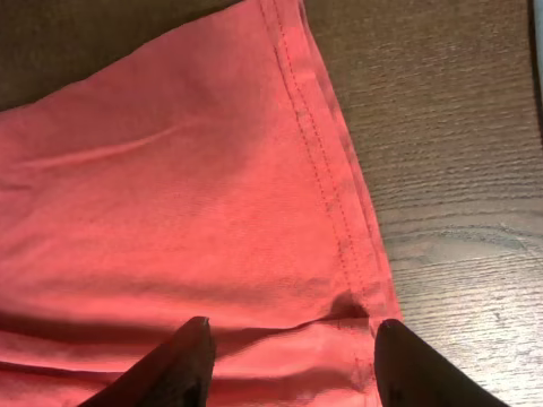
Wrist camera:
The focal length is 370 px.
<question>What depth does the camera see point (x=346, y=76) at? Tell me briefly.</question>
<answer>Around 156 mm.</answer>
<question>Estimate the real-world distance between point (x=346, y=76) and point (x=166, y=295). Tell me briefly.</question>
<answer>Best guess: 135 mm.</answer>
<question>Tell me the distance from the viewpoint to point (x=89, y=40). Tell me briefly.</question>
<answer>Around 168 mm.</answer>
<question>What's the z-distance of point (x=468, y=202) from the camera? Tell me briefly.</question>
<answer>I'd estimate 159 mm.</answer>
